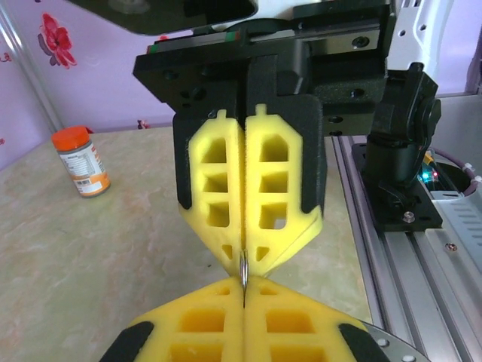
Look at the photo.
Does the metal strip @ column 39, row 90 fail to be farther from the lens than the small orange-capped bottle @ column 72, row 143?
no
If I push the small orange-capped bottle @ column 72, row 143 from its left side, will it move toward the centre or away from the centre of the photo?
toward the centre
